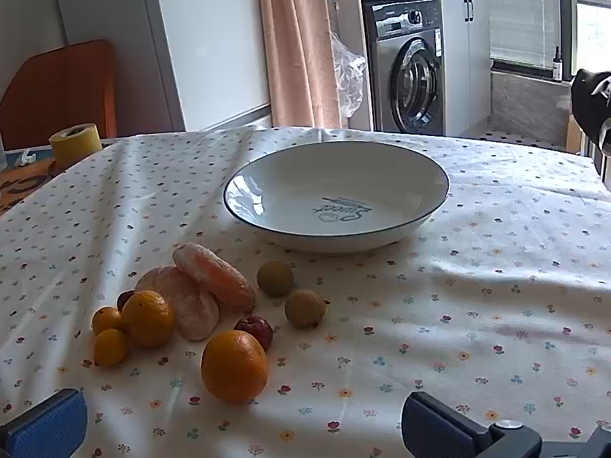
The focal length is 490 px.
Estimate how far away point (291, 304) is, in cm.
33.2
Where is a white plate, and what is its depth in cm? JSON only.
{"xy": [425, 183], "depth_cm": 43.3}
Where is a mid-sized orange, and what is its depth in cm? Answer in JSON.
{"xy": [148, 317], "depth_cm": 32.6}
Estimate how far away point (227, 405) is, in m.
0.29
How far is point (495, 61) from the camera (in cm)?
242.8
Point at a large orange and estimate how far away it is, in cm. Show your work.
Location: (234, 365)
Endpoints: (235, 330), (235, 404)
Size in the image = 404 - 330 = 74 px
True size: about 4.3 cm
Distance from the camera = focal length * true size / size in the image = 490 * 4.3 / 74 = 28.5 cm
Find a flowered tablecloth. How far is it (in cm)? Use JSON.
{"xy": [491, 301], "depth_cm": 32.0}
